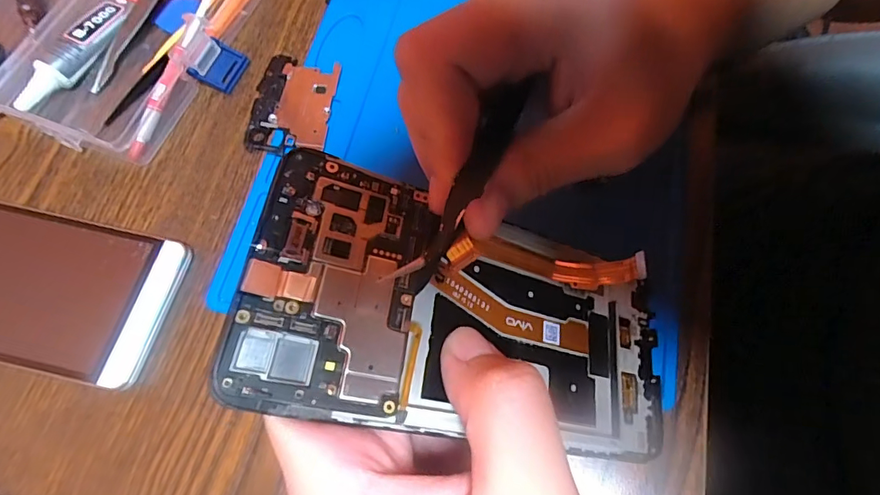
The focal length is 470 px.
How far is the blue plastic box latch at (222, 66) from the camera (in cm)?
27.9
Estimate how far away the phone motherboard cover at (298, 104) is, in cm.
27.3
